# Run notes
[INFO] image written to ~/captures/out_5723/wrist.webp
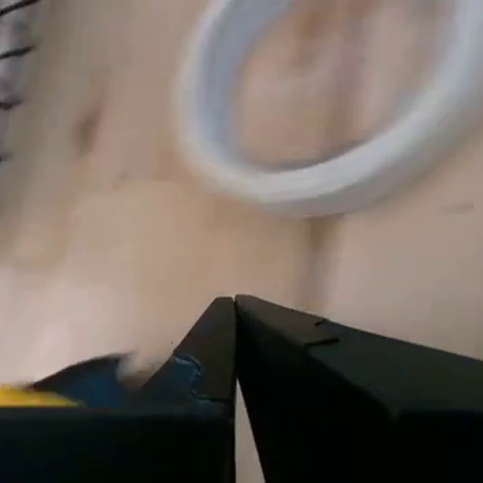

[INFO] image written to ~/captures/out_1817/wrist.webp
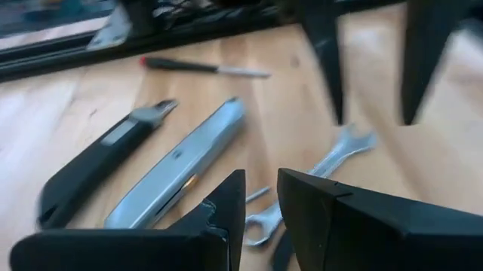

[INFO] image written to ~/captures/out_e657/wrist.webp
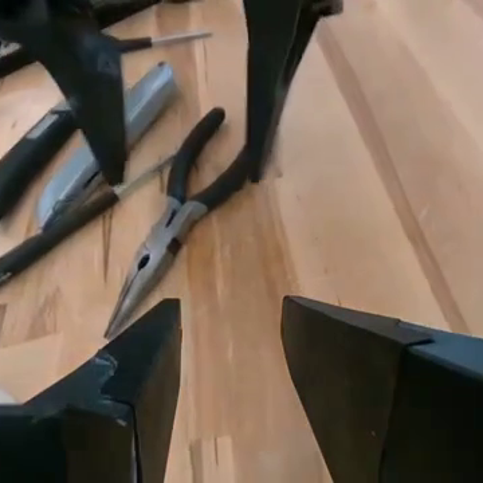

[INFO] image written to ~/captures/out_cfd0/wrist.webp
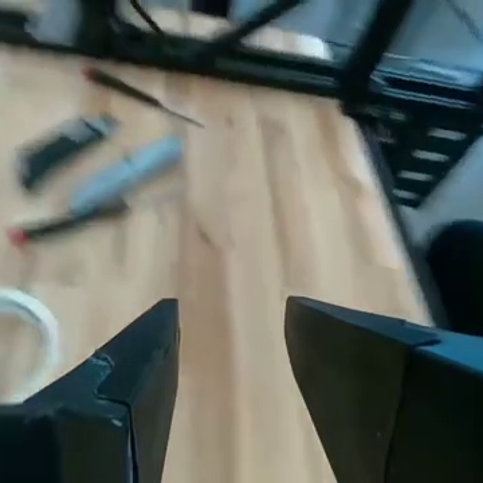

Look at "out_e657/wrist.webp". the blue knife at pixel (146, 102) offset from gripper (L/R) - Left by 4.7 cm
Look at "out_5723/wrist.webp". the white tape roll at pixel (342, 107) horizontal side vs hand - Right
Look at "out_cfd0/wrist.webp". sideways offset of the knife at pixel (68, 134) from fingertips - Left by 14.6 cm
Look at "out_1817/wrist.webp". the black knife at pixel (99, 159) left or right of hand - Left
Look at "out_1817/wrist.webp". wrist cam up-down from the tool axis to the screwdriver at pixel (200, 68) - Up by 3.4 cm
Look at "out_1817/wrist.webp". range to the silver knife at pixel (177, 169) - 18.1 cm
